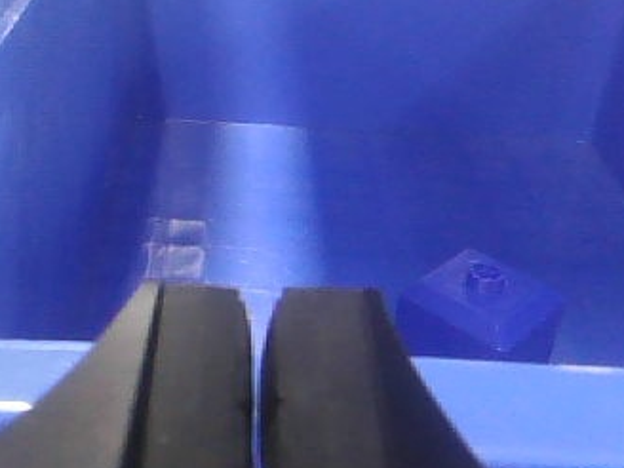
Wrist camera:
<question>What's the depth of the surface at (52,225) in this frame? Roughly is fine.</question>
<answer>approx. 36 cm</answer>
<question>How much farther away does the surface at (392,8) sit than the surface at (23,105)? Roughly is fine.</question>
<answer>approx. 28 cm</answer>
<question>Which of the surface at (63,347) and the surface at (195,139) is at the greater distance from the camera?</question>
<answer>the surface at (195,139)</answer>
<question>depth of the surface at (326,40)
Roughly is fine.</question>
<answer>approx. 59 cm</answer>
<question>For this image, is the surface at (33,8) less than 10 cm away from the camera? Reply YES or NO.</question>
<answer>NO</answer>
